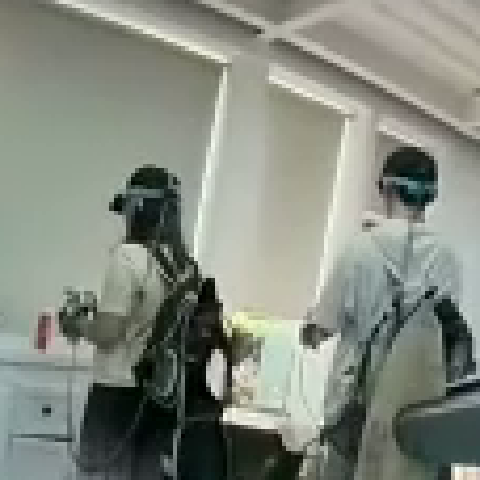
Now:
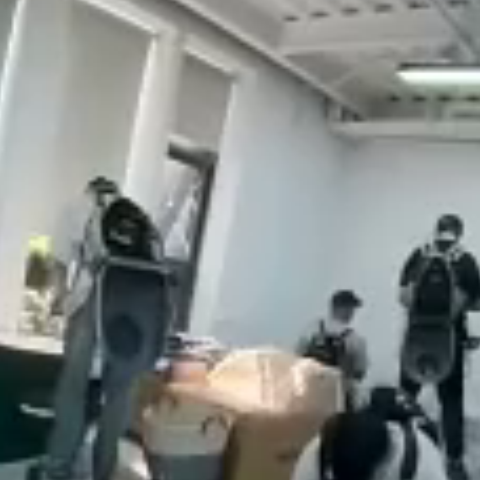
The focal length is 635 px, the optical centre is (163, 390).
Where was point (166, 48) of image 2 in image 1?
[360, 127]
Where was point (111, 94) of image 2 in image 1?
[309, 174]
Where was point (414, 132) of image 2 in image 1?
out of view
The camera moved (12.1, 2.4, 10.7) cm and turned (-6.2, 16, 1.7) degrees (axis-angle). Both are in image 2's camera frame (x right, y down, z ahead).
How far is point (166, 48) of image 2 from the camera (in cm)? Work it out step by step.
Match in image 1: (360, 127)
Lens distortion: too large to triangulate
Estimated depth ≈ 383.9 cm
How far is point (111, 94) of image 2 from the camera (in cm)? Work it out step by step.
Match in image 1: (309, 174)
Lens distortion: too large to triangulate
Estimated depth ≈ 374.2 cm
